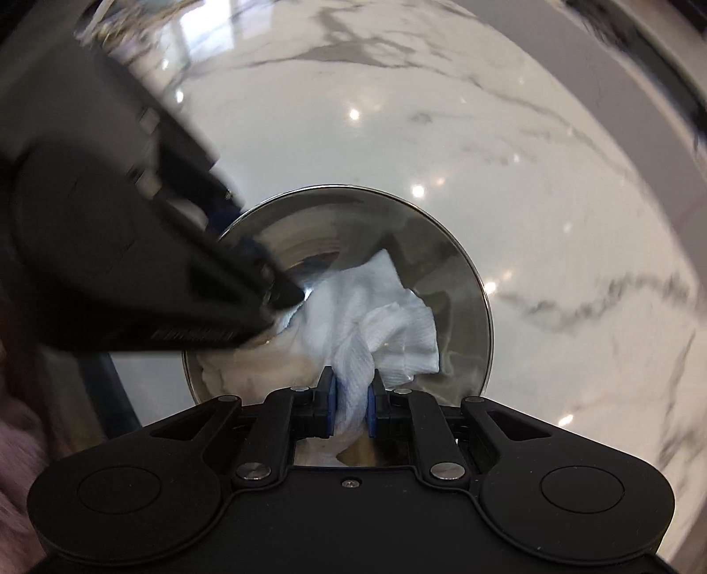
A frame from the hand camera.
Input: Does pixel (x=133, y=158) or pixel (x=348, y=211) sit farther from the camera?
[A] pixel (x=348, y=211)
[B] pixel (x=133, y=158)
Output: A
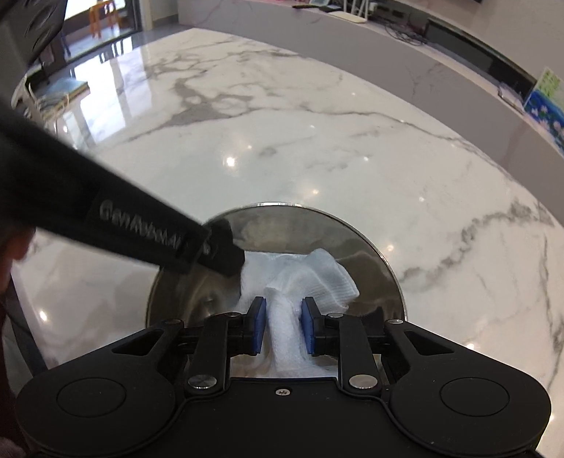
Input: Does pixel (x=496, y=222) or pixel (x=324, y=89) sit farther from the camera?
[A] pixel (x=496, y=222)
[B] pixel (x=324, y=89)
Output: B
